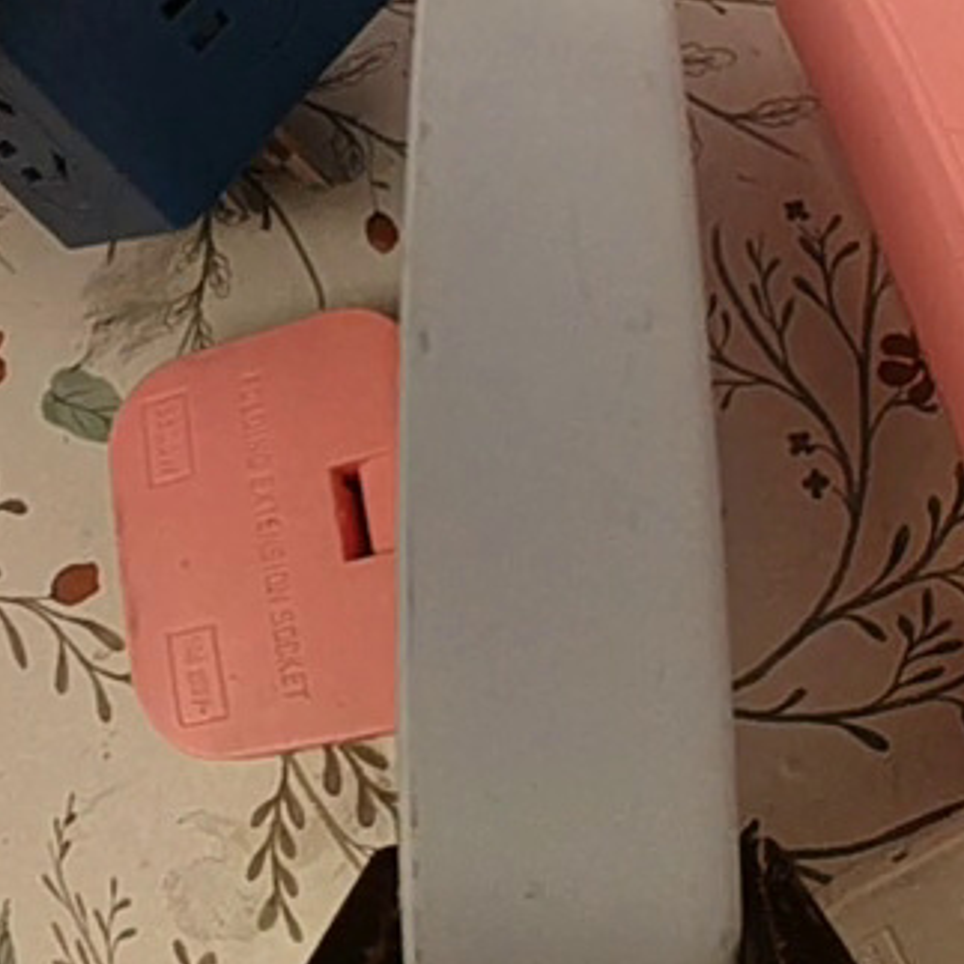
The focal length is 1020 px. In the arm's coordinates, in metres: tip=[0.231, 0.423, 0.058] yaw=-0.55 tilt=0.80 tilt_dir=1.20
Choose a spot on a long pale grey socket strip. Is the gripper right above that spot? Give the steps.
Long pale grey socket strip: pixel (571, 872)
Spot straight below the gripper: (580, 889)
Error right in the image ≈ 0.004 m
Error up in the image ≈ 0.006 m
Image right, in the arm's axes = (cos(yaw), sin(yaw)) = (cos(-0.55), sin(-0.55)) = (0.853, -0.523)
Image up, in the arm's axes = (-sin(yaw), cos(yaw)) = (0.523, 0.853)
Move = error right × image right + error up × image up = 0.004 × (0.853, -0.523) + 0.006 × (0.523, 0.853) = (0.007, 0.003) m
Goal = tip + move = (0.231, 0.423) + (0.007, 0.003) = (0.238, 0.426) m
Distance to move = √(0.007² + 0.003²) = 0.008 m
Lined up (within 0.02 m)? 0.008 < 0.02, so yes
